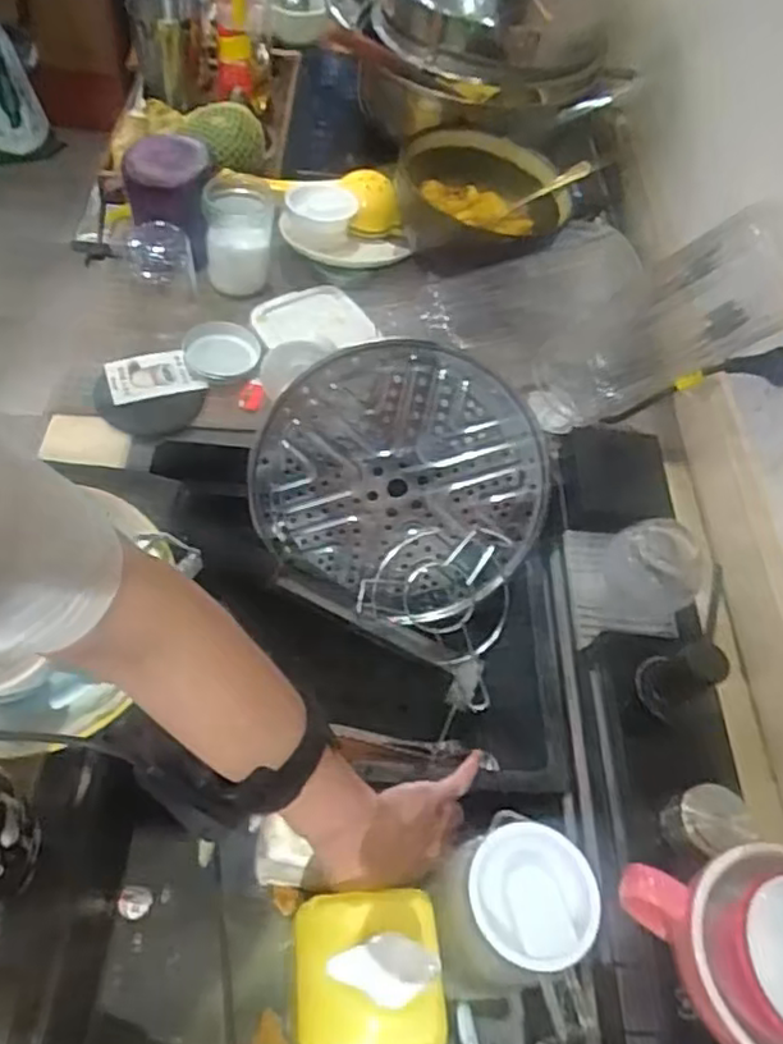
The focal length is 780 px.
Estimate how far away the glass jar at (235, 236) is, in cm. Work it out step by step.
Edges: (238, 175), (238, 299)
Physical span ≈ 11.4 cm
Span in the image = 299 − 175 = 124 px
Depth = focal length × physical span / span in the image = 780 × 11.4 / 124 = 71.7 cm
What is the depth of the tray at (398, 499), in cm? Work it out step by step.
Edges: (248, 482), (549, 482)
Physical span ≈ 25.2 cm
Span in the image = 549 − 248 = 301 px
Depth = focal length × physical span / span in the image = 780 × 25.2 / 301 = 65.3 cm
